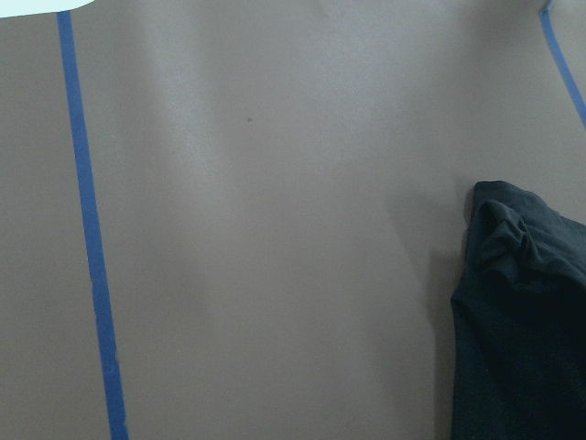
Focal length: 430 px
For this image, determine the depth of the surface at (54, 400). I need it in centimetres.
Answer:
25.7 centimetres
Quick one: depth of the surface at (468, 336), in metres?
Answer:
0.294 metres
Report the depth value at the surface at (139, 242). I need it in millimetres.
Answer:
288 millimetres
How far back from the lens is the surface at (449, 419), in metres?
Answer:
0.282 metres
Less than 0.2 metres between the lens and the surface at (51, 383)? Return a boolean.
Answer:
False
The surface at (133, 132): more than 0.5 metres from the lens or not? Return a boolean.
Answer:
False
